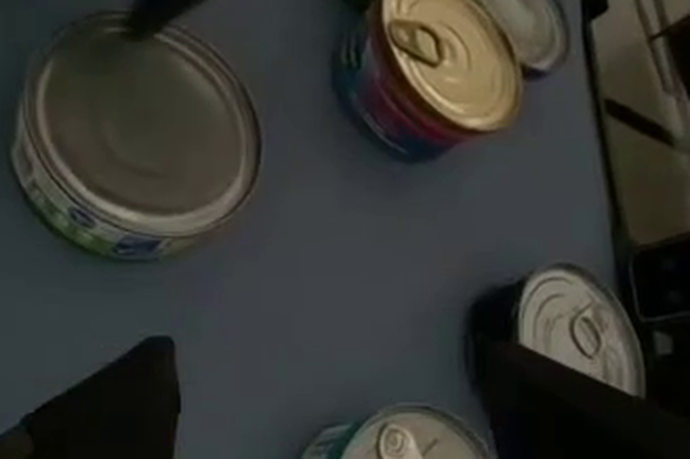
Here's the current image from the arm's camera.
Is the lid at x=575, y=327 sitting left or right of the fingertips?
right
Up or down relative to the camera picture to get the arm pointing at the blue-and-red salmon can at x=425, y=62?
up
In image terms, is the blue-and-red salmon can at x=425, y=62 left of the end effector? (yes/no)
no
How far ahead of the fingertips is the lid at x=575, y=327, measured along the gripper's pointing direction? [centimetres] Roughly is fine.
19 cm
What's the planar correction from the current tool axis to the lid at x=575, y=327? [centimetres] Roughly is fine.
right by 13 cm and down by 8 cm
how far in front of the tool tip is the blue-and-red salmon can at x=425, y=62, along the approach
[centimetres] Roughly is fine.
22 cm
